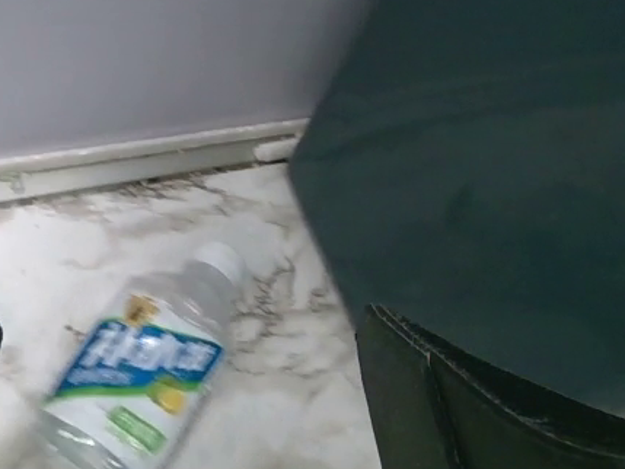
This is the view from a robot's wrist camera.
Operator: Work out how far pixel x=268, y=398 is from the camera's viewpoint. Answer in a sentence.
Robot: From the lens, pixel x=268, y=398 is about 35.5 centimeters away.
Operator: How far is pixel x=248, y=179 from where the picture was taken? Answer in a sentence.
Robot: The estimated depth of pixel x=248, y=179 from the camera is 42.5 centimeters.
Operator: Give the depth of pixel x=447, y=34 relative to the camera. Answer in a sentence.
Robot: From where the picture was taken, pixel x=447, y=34 is about 28.7 centimeters away.
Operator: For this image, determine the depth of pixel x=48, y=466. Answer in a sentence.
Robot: Pixel x=48, y=466 appears at a camera distance of 28.5 centimeters.
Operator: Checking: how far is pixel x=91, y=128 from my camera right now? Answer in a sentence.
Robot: The distance from the camera to pixel x=91, y=128 is 36.6 centimeters.
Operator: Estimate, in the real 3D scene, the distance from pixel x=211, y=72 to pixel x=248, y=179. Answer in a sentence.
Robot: As the crow flies, pixel x=211, y=72 to pixel x=248, y=179 is 8.1 centimeters.
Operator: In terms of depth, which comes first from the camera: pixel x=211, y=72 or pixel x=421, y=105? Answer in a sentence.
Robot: Of pixel x=211, y=72 and pixel x=421, y=105, the lower depth value goes to pixel x=421, y=105.
